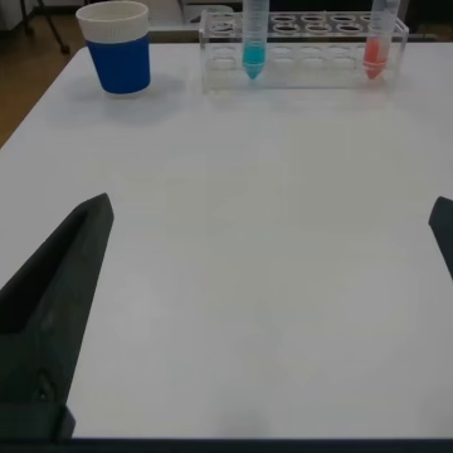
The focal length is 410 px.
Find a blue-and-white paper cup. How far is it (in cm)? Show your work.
Pixel: (113, 37)
Opposite edges: (88, 48), (147, 46)
Span in pixels = sqrt((147 - 88)^2 + (48 - 46)^2) = 59 px
Physical span: about 6.4 cm
Depth = focal length * physical span / span in pixels = 410 * 6.4 / 59 = 44.5 cm
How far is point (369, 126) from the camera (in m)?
0.44
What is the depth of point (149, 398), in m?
0.23
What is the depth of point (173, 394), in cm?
22.8
